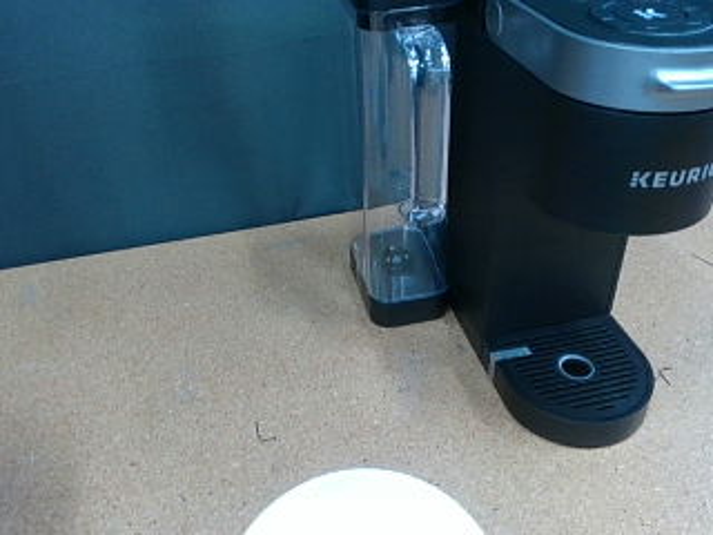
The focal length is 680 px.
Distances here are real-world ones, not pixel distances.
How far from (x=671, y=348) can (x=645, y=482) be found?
155 mm

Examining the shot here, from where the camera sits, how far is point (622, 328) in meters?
0.59

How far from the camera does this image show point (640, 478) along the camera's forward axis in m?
0.50

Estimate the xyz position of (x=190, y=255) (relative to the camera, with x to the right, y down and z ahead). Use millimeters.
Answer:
(-193, -13, 744)

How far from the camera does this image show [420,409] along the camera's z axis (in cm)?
55.7

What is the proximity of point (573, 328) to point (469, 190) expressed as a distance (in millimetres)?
154

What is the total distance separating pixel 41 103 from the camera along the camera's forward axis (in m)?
0.67

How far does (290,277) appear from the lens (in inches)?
27.77

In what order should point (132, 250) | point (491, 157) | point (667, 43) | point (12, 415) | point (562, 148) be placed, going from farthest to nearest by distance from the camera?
point (132, 250) > point (12, 415) > point (491, 157) > point (562, 148) > point (667, 43)

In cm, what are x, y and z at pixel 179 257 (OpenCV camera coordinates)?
(-20.4, -1.0, 74.0)

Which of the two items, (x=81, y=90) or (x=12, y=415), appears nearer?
(x=12, y=415)

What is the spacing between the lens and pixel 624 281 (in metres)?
0.69

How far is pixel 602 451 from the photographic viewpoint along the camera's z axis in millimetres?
522

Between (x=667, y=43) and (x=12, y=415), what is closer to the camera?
(x=667, y=43)

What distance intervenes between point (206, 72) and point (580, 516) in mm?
528

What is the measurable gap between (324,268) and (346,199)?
4.88 inches

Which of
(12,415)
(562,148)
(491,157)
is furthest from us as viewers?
(12,415)

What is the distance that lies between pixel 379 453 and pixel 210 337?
20.6cm

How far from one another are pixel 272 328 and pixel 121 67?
29.4cm

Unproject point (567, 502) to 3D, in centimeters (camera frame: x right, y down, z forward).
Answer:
(14.1, 16.7, 48.6)

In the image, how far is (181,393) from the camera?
579 mm

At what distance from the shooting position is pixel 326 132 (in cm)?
75.8
